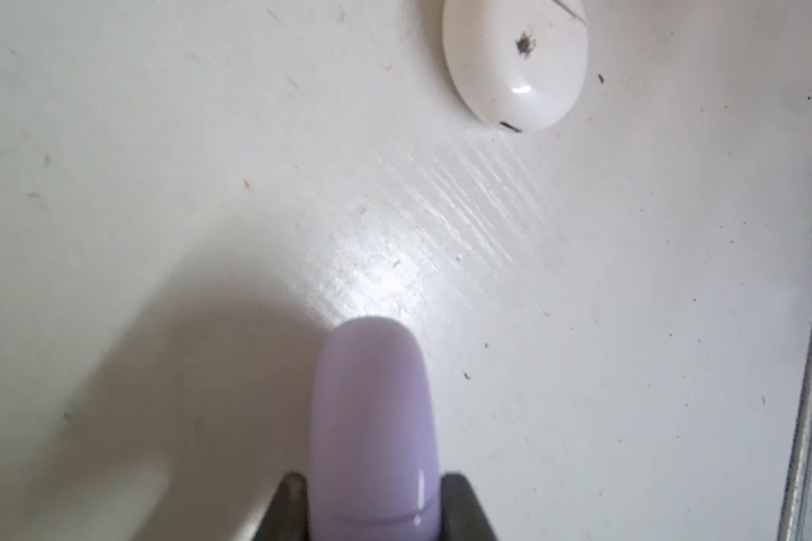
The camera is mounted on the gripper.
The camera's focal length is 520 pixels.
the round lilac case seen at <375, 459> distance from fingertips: 2.4 centimetres
